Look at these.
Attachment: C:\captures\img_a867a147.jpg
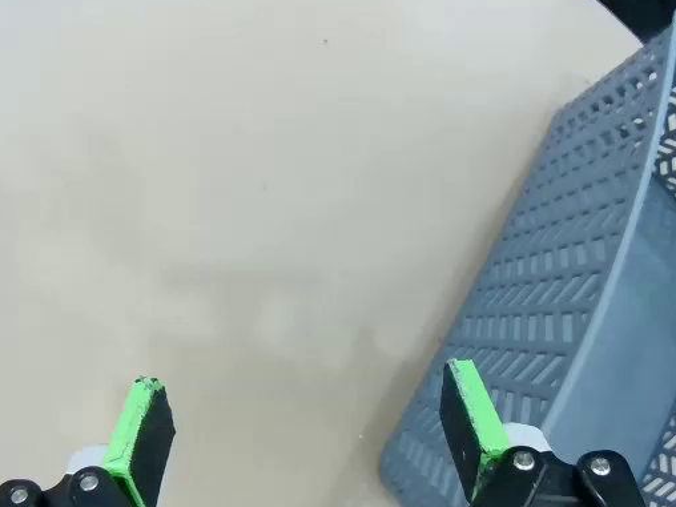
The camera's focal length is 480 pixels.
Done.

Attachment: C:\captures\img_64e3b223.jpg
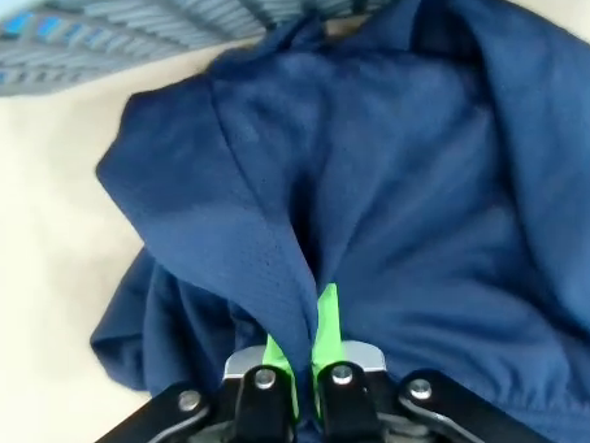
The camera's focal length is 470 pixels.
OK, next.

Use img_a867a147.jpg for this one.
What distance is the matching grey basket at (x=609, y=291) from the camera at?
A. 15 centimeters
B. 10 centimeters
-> A.
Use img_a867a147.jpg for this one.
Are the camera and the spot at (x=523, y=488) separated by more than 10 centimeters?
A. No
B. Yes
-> A.
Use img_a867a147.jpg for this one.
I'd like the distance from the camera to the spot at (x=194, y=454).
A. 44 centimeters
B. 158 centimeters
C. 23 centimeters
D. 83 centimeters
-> C.
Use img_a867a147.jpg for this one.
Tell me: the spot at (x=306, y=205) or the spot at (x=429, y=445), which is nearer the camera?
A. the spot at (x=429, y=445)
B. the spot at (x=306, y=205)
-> A.
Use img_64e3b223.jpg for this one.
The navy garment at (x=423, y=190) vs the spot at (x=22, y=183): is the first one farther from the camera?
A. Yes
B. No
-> B.
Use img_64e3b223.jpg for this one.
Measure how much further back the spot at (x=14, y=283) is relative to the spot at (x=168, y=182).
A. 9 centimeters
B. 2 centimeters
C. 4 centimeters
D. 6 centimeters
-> A.
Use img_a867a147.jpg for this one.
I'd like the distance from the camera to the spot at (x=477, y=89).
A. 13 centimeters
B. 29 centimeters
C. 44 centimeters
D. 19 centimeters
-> B.
